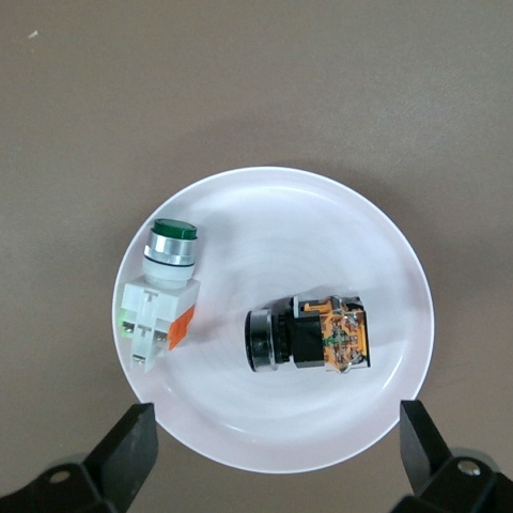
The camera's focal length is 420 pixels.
Up or down relative to the camera picture to get the arm pointing at the plate located at (282, 215)?
Direction: up.
How far is it, along the gripper's heading, from the fingertips to the switch located at (308, 337), in cm?
About 6.1 cm.
